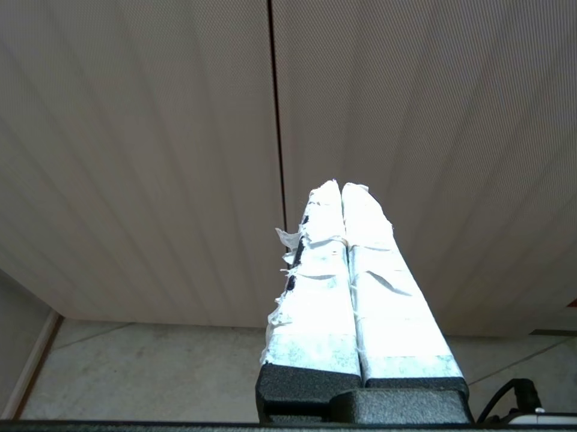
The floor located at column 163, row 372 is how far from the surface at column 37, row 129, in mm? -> Approx. 510 mm
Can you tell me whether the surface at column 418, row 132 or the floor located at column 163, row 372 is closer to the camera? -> The surface at column 418, row 132
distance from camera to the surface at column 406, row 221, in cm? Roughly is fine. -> Approx. 41 cm
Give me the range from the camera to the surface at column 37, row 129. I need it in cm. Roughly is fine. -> Approx. 34 cm
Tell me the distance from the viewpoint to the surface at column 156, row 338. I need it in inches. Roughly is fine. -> Approx. 29 in
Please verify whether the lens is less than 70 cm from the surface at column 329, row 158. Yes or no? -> Yes
